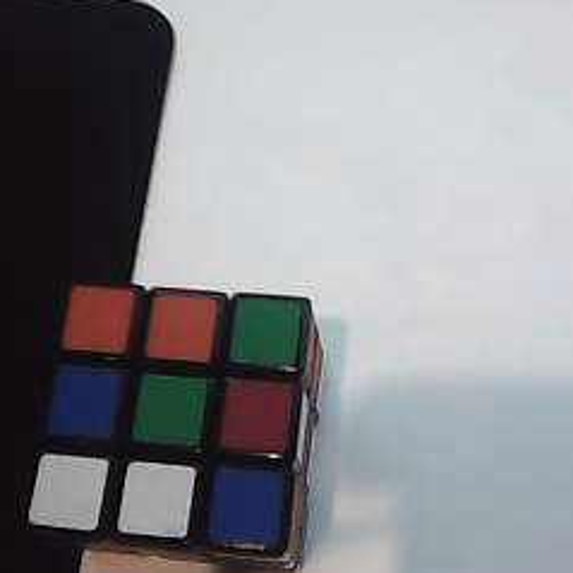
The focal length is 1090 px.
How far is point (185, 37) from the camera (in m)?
0.34
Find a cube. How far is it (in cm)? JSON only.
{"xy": [183, 403], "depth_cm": 23.7}
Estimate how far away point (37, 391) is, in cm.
29.8
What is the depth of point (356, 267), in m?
0.31
